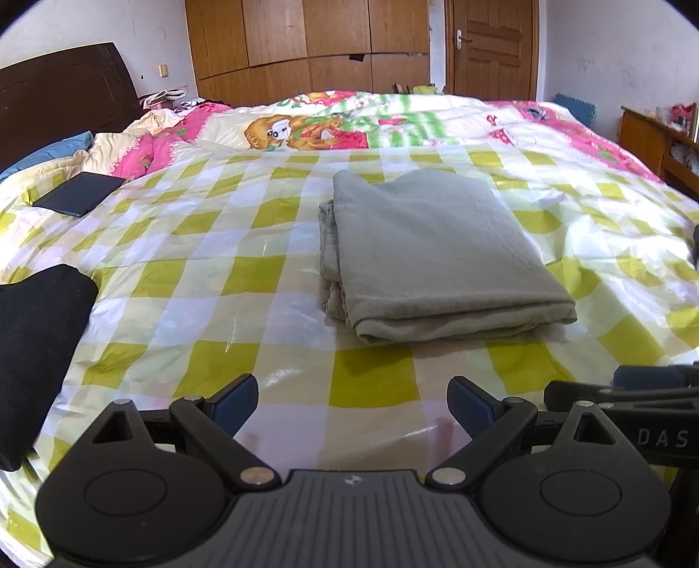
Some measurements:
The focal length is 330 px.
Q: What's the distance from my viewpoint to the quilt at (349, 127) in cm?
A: 65.4 centimetres
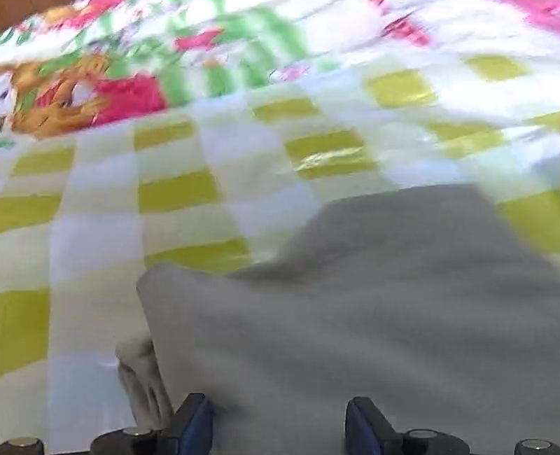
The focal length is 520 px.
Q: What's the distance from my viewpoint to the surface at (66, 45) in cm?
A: 80.0 centimetres
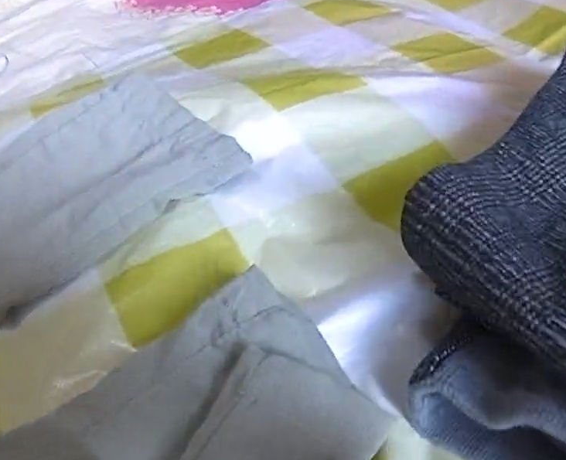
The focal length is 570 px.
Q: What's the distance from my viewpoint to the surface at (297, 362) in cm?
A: 15.1 centimetres
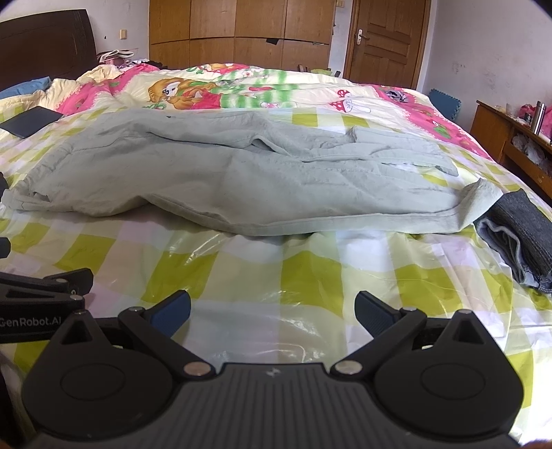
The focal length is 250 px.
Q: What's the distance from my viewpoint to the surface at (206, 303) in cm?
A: 16.6 centimetres
